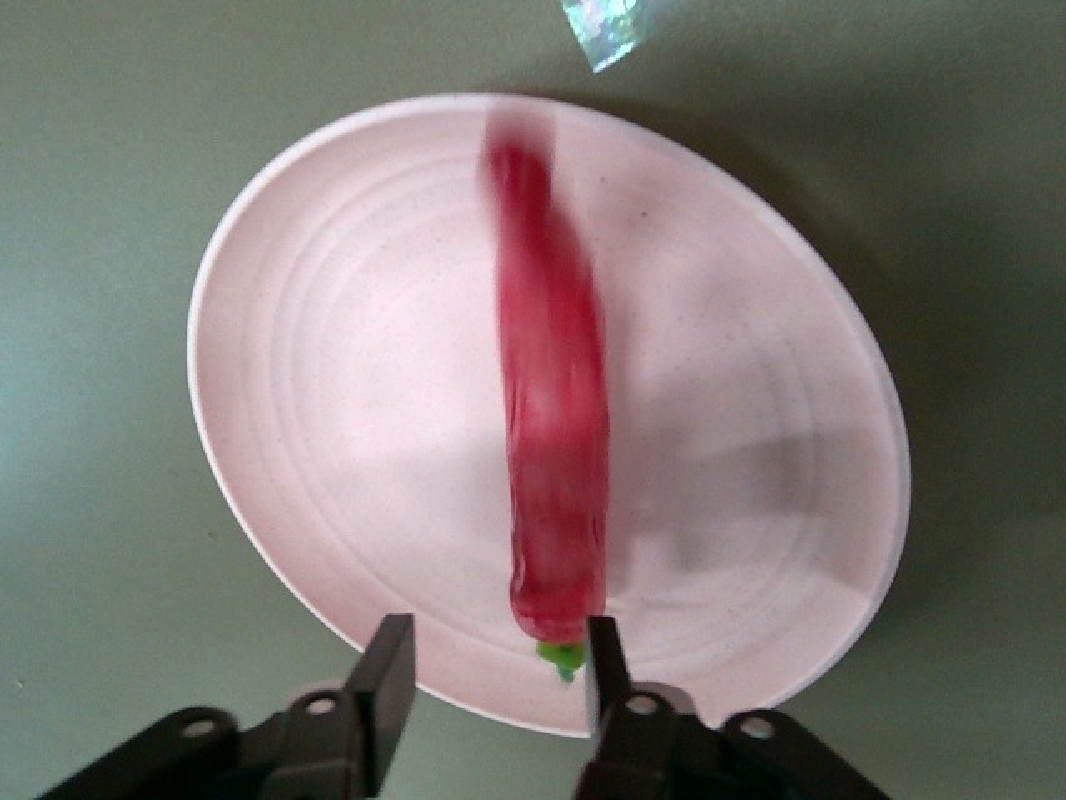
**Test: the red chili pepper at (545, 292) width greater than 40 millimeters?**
no

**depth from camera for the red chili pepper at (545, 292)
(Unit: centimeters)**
about 14.6 centimeters

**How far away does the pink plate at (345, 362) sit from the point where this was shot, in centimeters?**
about 19.1 centimeters

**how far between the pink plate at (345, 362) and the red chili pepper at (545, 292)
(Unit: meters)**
about 0.076 meters

